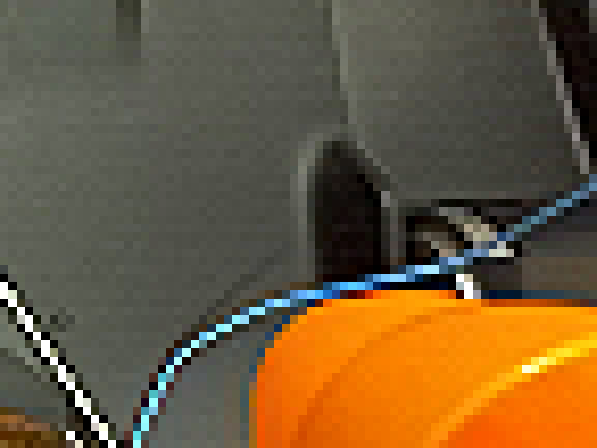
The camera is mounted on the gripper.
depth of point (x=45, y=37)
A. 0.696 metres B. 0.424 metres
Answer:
B
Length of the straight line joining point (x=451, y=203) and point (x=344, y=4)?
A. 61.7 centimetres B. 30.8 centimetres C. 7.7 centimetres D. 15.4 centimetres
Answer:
D
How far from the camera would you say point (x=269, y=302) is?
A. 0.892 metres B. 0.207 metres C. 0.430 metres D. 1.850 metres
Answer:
C
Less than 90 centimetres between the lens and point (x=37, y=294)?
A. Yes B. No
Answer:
A
